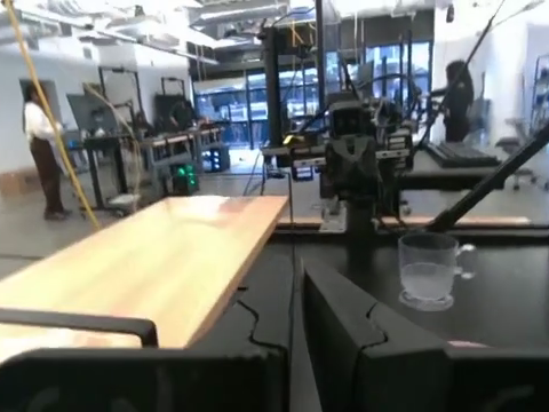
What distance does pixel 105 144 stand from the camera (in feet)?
14.801

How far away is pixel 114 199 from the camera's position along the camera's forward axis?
15.560ft

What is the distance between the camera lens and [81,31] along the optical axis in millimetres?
4894

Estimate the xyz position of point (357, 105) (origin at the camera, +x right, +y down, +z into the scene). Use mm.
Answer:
(124, -151, 563)

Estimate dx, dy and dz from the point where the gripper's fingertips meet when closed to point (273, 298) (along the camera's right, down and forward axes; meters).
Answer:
(-0.007, -0.001, -0.034)

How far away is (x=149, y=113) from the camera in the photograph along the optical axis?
5.045 m

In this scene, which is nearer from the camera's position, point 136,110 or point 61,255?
point 61,255

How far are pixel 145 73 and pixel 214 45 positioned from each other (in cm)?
103.5

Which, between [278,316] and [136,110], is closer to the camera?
[278,316]

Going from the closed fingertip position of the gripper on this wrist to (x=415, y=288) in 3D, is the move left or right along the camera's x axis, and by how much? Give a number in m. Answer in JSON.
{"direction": "right", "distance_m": 0.182}

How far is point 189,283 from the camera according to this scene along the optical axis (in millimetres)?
276

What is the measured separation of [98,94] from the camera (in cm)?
455.1

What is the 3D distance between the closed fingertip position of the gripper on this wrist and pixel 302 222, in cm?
74.3

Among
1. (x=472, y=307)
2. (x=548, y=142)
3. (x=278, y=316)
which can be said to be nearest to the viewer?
(x=278, y=316)

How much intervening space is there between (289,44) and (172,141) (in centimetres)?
395.4

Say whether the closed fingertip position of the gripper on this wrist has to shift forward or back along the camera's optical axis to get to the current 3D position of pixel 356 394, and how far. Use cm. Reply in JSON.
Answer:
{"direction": "back", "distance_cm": 4.7}

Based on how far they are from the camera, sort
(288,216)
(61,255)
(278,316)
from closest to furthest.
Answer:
(278,316) < (61,255) < (288,216)

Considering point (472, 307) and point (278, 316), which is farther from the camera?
point (472, 307)

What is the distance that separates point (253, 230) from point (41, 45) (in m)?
5.763

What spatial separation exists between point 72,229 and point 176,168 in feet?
5.679

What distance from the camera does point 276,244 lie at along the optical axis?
77.7cm

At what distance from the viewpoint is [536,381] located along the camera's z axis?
0.037 meters

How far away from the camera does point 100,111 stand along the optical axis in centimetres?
455.9

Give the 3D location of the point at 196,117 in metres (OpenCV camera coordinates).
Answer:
(-1.079, -1.213, 5.046)

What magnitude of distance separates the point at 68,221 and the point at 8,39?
9.777 ft

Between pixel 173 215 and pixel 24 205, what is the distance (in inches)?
214.83

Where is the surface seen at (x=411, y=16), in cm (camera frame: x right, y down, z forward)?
(157.3, -218.6, 431.7)
